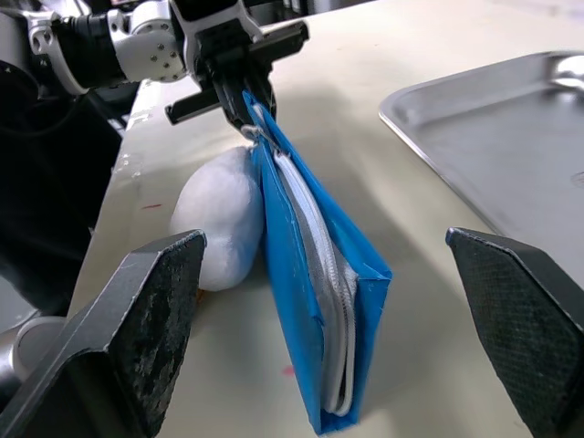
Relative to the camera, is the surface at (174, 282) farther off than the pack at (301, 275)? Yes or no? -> No
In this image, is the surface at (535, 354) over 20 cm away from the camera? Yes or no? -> No
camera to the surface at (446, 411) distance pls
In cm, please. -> 13.8 cm
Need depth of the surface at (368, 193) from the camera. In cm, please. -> 25.1 cm
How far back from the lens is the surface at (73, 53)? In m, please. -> 0.286 m
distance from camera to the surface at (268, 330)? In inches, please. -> 7.2 in
